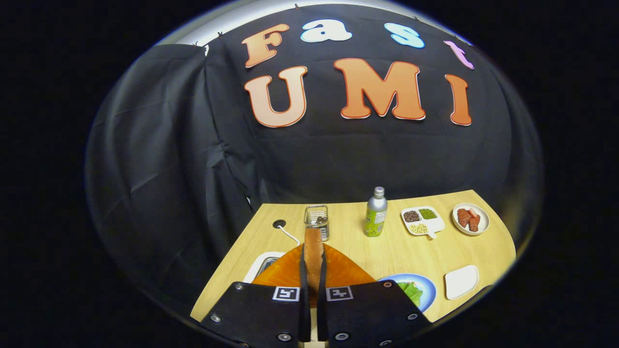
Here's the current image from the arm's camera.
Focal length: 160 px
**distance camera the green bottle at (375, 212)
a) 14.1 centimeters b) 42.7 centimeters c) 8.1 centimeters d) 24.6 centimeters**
b

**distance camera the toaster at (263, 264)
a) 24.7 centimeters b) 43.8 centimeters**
a

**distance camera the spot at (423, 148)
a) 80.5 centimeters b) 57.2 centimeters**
b

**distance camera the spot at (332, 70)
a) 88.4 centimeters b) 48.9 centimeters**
b

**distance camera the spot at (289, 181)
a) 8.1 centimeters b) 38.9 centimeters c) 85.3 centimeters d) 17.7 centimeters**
c

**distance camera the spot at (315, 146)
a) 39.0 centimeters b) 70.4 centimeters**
b

